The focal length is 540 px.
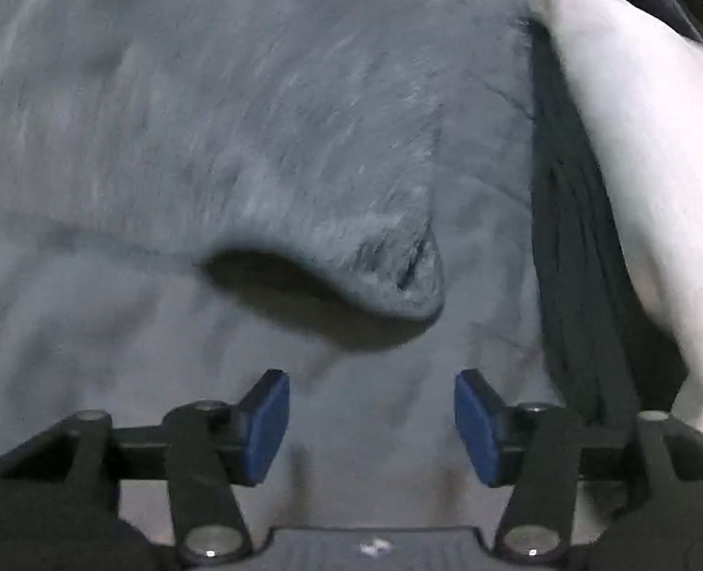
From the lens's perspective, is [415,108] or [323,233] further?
[415,108]

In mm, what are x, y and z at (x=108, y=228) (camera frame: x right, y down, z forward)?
(-114, -25, 234)

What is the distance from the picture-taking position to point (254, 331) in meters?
0.229

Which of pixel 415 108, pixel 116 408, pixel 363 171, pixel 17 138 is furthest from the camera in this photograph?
pixel 415 108

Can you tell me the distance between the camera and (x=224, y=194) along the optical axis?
262 mm

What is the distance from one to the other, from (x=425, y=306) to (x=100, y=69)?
8.90 inches

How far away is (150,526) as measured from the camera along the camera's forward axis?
0.172m

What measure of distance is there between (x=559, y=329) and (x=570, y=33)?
0.233m

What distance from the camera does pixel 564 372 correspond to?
0.250 meters

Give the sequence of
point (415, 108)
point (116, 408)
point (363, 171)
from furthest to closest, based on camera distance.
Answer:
point (415, 108) → point (363, 171) → point (116, 408)

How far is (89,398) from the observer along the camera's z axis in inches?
7.69

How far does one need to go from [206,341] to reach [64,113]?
0.490 feet

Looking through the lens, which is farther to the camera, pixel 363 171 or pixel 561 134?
pixel 561 134

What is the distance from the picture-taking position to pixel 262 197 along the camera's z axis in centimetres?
26.7

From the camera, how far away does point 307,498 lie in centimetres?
19.7

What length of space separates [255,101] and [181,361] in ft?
0.542

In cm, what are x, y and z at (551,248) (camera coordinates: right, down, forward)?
(11.5, -2.0, 29.6)

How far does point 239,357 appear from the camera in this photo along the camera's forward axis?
22.1cm

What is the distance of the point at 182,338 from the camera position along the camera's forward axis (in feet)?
0.719

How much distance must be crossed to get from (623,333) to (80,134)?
290mm

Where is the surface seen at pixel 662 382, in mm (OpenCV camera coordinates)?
(140, 46, 214)

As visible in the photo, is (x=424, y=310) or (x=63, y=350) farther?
(x=424, y=310)

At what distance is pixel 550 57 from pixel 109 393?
41.6 centimetres
